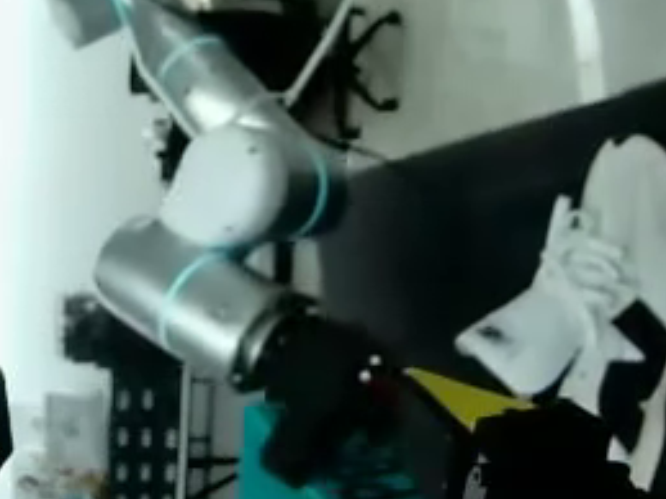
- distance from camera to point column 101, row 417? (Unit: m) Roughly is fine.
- Point column 101, row 417 appears at a camera distance of 2.63 m.
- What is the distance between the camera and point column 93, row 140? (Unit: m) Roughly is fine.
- In camera coordinates, point column 93, row 140 has a depth of 2.88 m.
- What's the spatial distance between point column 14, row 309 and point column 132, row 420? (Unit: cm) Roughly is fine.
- The segment joining point column 14, row 309 and point column 132, row 420 has a length of 96 cm.
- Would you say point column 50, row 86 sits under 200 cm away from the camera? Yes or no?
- No.
